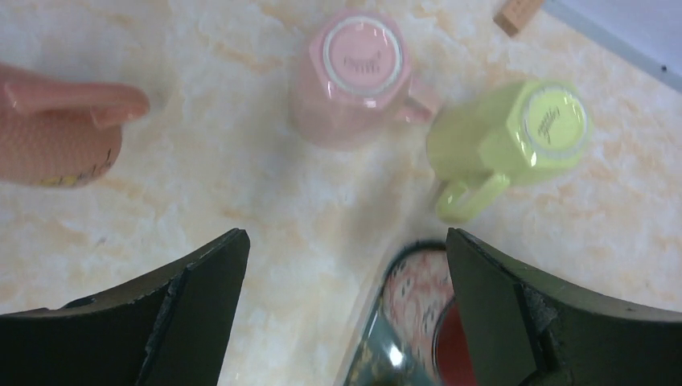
Longest side of the light green mug near (507,140) — how long? Reply in plain English.
Maybe 0.125 m.
How far away from the viewer does the light green mug near (507,140) sit? Reply in plain English.
About 0.224 m.
I'm about to grab the light green mug near (507,140). How wide is it? Reply in plain English.
It's about 0.069 m across.
How far does the camera sit from the pink mug near (359,90)? Reply in plain English.
Roughly 0.202 m from the viewpoint.
